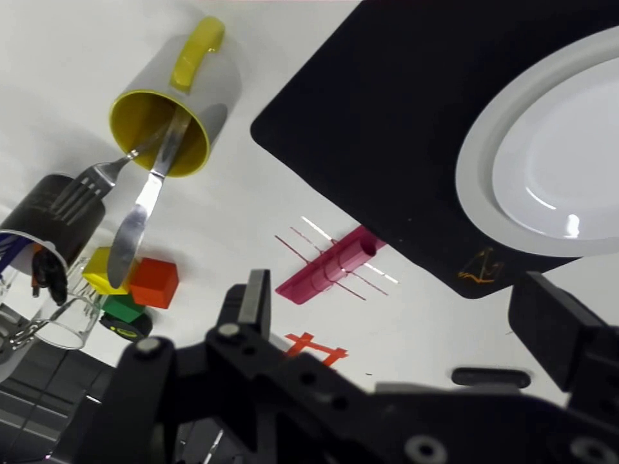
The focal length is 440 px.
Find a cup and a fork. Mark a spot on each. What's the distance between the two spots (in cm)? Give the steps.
Cup: pixel (187, 79), depth ≈ 31.8 cm
Fork: pixel (72, 205), depth ≈ 52.9 cm
Difference in the image plane ≈ 20.8 cm
Depth difference = 52.9 - 31.8 = 21.1 cm
Distance = √(difference in the image plane² + depth difference²) = √(20.8² + 21.1²) = 29.6 cm
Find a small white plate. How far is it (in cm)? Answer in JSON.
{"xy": [608, 165], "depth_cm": 39.1}
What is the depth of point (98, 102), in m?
0.452
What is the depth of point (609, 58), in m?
0.317
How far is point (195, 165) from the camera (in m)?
0.372
